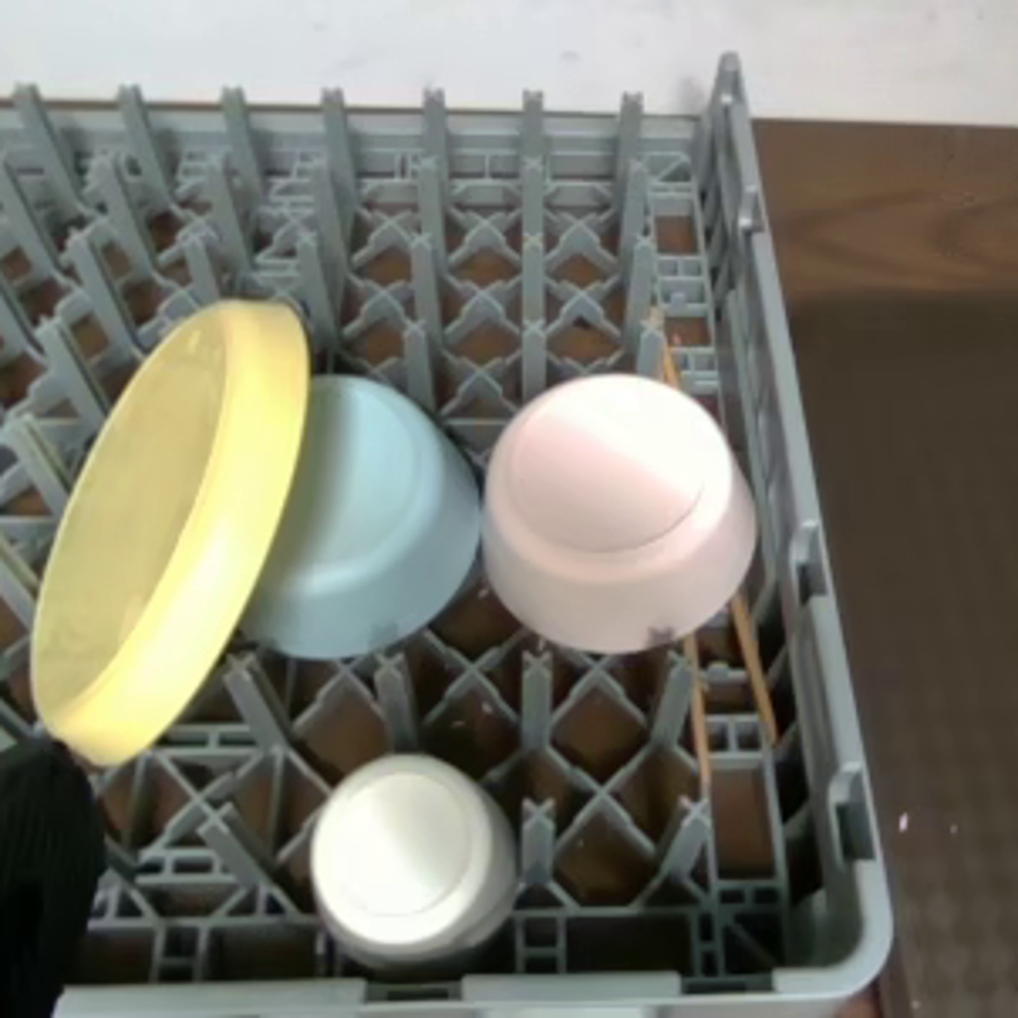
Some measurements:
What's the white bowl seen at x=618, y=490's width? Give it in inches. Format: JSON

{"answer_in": 4.2}

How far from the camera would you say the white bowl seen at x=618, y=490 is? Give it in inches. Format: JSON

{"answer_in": 16.9}

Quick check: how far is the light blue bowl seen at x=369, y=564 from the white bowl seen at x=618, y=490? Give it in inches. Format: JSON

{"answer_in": 3.9}

